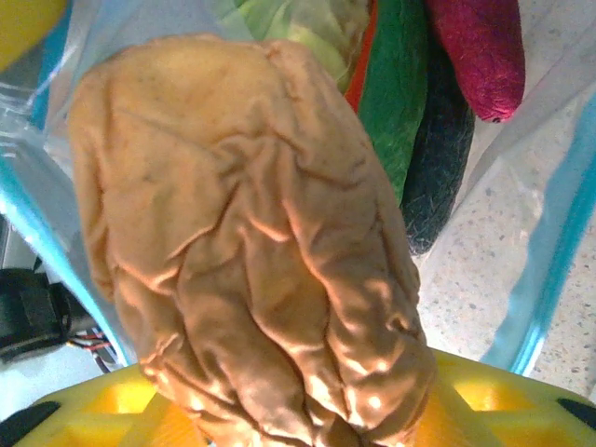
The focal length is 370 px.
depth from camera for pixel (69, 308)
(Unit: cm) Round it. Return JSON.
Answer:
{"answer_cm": 37}
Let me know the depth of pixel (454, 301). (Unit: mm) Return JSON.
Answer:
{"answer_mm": 241}
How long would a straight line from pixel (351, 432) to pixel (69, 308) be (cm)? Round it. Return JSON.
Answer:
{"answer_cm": 40}
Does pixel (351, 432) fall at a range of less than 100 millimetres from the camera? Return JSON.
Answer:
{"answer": true}
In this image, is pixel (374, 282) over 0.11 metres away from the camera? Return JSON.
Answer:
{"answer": false}
